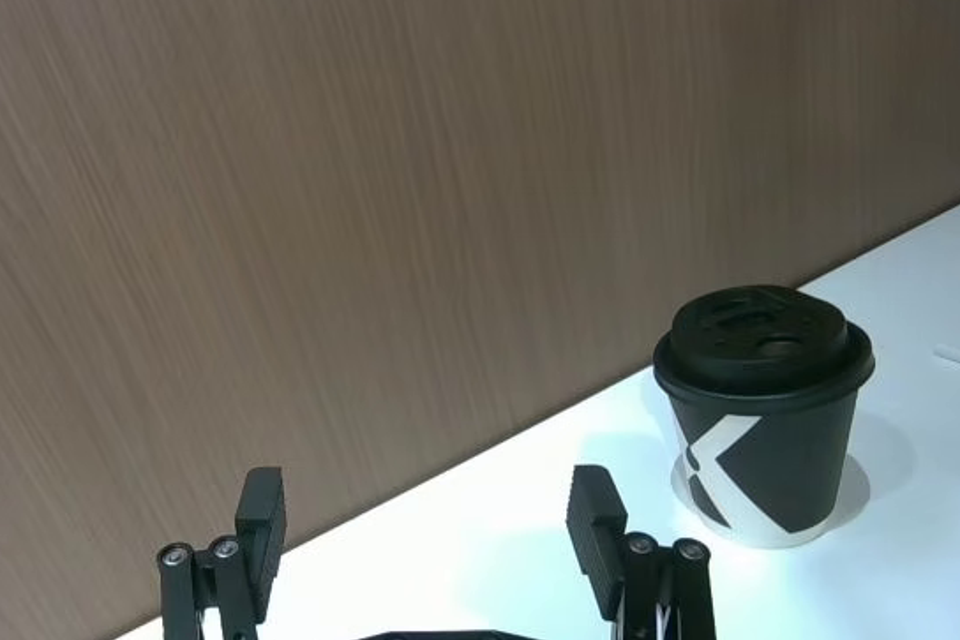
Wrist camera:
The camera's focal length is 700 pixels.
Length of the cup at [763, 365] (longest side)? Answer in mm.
122 millimetres.
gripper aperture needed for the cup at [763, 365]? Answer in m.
0.084 metres.
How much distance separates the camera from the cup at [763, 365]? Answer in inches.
11.3 inches.
